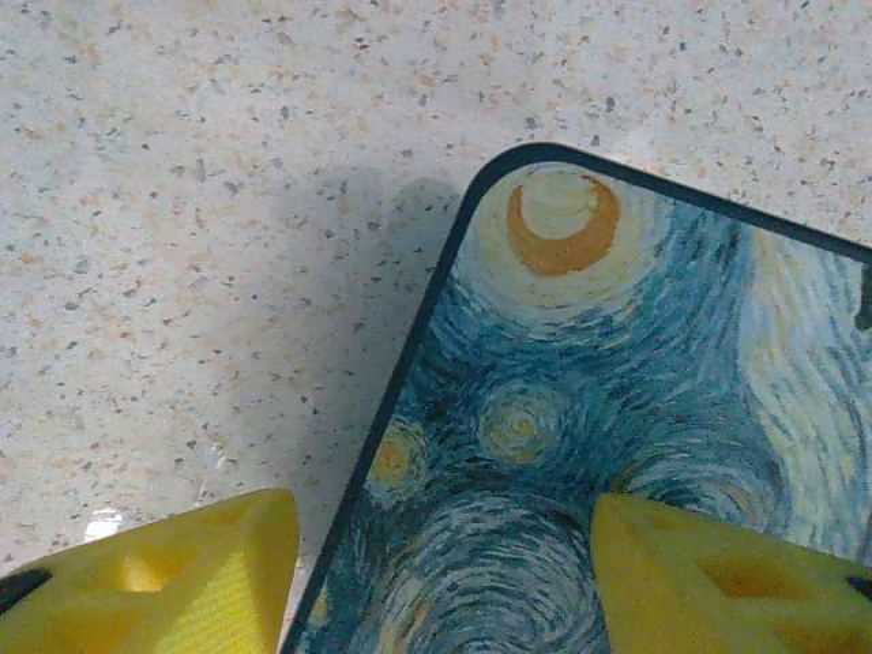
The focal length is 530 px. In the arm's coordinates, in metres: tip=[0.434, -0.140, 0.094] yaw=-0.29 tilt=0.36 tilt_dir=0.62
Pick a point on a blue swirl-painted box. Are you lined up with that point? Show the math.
Blue swirl-painted box: at (631, 333)
Spot straight below the gripper: (432, 496)
Gap right in the picture ≈ 0.036 m
Gap up in the picture ≈ 0.032 m
Picture right, in the arm's axes = (cos(yaw), sin(yaw)) = (cos(-0.29), sin(-0.29)) = (0.958, -0.286)
Picture up, in the arm's axes = (-sin(yaw), cos(yaw)) = (0.286, 0.958)
Move = gap right × picture right + gap up × picture up = 0.036 × (0.958, -0.286) + 0.032 × (0.286, 0.958) = (0.044, 0.020) m
Target = tip + move = (0.434, -0.140) + (0.044, 0.020) = (0.478, -0.120) m
Length of the move = √(0.044² + 0.020²) = 0.048 m
Lined up (within 0.02 m)? 0.048 ≥ 0.02, so no
